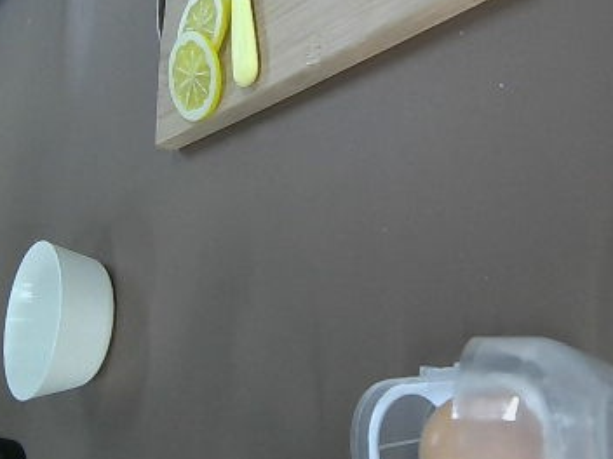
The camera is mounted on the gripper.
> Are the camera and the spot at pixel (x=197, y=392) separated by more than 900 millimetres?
No.
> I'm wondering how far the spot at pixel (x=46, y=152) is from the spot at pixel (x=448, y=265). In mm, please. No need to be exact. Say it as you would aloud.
Five hundred seventy millimetres.
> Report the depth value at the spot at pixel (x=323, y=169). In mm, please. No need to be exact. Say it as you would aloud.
Four hundred forty millimetres.
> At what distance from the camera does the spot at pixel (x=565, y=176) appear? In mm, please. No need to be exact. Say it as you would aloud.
Three hundred eight millimetres.
